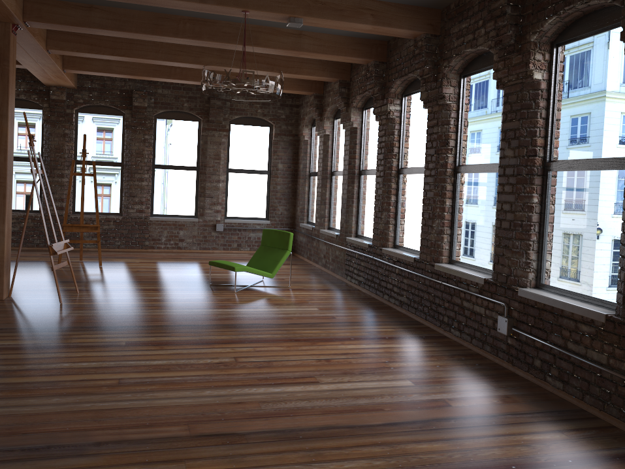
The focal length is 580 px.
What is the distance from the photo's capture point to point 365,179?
8744mm

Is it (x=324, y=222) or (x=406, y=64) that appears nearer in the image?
(x=406, y=64)

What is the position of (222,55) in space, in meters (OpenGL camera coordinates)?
(-1.31, 2.61, -8.35)

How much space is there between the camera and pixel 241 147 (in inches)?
476

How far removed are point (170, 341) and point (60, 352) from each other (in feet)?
2.97

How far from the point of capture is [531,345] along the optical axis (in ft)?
15.2

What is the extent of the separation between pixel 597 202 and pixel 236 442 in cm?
299

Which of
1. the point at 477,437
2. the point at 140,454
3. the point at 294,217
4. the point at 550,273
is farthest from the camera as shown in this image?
the point at 294,217

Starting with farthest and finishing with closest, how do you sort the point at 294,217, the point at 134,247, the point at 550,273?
1. the point at 294,217
2. the point at 134,247
3. the point at 550,273

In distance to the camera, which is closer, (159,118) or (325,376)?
(325,376)

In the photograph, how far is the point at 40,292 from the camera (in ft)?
23.1

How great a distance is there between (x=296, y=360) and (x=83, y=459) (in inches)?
83.2

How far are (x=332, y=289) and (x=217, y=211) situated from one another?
4.47 metres

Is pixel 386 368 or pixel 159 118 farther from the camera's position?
pixel 159 118

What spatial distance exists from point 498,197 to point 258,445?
3048mm

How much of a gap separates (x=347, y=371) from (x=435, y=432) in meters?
1.18

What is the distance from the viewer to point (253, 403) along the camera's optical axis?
12.6ft

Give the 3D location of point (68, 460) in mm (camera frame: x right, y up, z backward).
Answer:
(-1232, -1137, -2972)

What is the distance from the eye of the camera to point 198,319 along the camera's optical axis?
6102mm

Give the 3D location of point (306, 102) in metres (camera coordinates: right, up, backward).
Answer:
(-0.12, 2.63, -11.45)

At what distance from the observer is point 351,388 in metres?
4.22

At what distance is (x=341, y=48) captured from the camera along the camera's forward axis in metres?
7.31

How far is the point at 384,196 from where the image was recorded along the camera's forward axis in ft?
25.0
